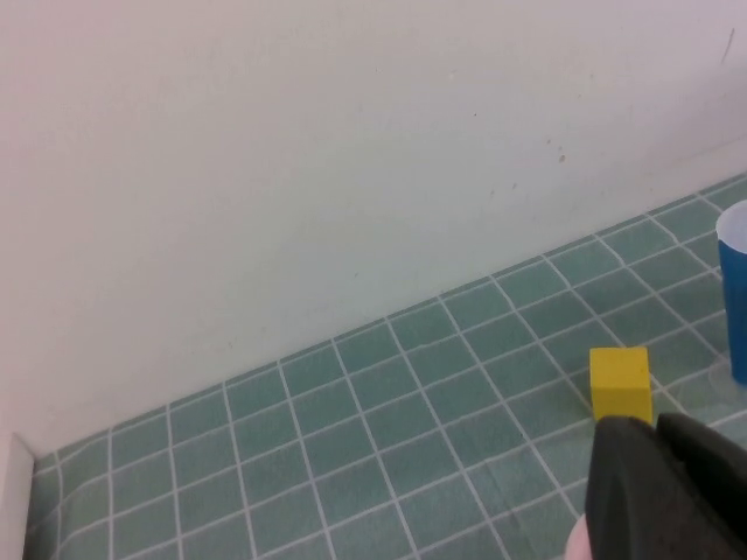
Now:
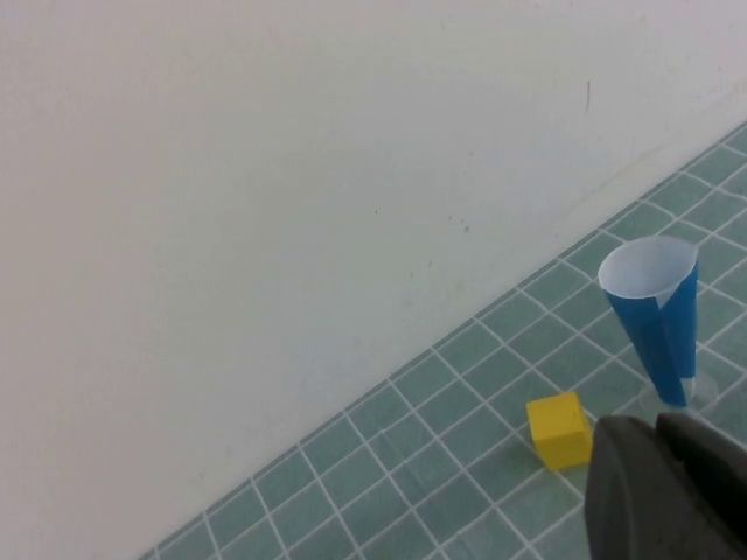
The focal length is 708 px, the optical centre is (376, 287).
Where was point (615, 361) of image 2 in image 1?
[689, 329]
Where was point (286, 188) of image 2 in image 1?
[391, 61]
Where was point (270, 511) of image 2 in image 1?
[291, 397]
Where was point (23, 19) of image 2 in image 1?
out of view
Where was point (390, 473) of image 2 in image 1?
[424, 388]
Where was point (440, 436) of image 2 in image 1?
[484, 364]
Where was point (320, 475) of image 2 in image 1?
[349, 374]
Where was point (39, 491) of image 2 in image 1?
[67, 318]
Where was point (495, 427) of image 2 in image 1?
[545, 368]
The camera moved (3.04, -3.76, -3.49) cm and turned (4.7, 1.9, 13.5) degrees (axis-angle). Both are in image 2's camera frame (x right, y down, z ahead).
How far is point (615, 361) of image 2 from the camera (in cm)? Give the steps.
Match in image 1: (689, 329)
Lens distortion: small
Corrected for the turn = (689, 329) rotated by (-4.7, -1.9, -13.5) degrees = (671, 315)
Disparity in x = 671 − 615 = 56 px
Pixels from centre = 671 − 376 = 295 px
Depth = (focal length × move right − pixels from centre × move ahead) ÷ disparity = (708 × 3.04 − 295 × (-3.49)) ÷ 56 = (2152.32 − (-1029.55)) ÷ 56 = 3181.87 ÷ 56 = 56.8 cm
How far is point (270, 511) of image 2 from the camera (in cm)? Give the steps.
Match in image 1: (291, 397)
Lens distortion: small
Corrected for the turn = (291, 397) rotated by (-4.7, -1.9, -13.5) degrees = (301, 478)
Disparity in y = 478 − 511 = -33 px
Pixels from centre = 478 − 287 = 191 px
Depth = (focal length × move down − pixels from centre × move ahead) ÷ disparity = (708 × (-3.76) − 191 × (-3.49)) ÷ (-33) = (-2662.08 − (-666.59)) ÷ (-33) = -1995.49 ÷ (-33) = 60.5 cm
